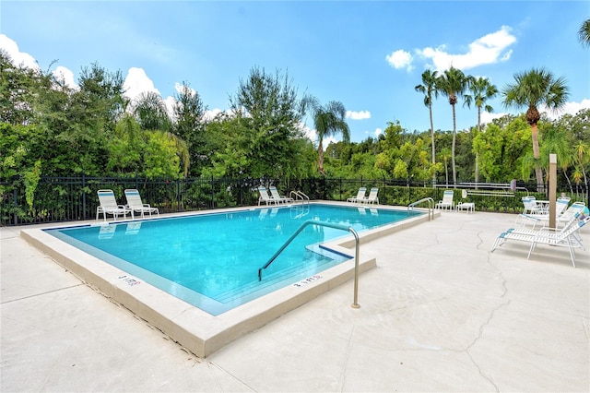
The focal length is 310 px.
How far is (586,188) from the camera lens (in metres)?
10.8

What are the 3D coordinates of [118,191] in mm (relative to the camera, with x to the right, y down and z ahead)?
(-5938, -171, 10328)

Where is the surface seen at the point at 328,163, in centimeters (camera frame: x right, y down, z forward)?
(287, -279, 2619)

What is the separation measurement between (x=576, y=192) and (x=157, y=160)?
50.6ft

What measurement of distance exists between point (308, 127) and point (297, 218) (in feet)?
24.3

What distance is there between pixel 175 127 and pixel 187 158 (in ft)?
11.2

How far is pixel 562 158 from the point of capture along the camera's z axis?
12023 mm

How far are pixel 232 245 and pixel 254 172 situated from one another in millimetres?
8165

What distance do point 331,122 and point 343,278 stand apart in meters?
15.9

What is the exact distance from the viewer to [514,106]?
46.2 ft

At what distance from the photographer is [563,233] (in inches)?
204

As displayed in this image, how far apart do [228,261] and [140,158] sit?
7235 millimetres

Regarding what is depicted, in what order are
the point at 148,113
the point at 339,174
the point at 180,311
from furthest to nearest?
the point at 339,174, the point at 148,113, the point at 180,311

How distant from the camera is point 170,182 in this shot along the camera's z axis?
1146cm

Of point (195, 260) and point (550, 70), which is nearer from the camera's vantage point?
point (195, 260)

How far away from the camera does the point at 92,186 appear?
31.6 ft

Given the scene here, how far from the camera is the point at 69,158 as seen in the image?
9109 mm

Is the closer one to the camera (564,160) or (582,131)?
(564,160)

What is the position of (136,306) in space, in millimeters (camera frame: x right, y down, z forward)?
(-1583, 1103, 3074)

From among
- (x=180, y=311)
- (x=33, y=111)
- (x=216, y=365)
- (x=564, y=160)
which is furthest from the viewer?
(x=564, y=160)

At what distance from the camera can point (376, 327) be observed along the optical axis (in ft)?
9.09

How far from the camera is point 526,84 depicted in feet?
43.9
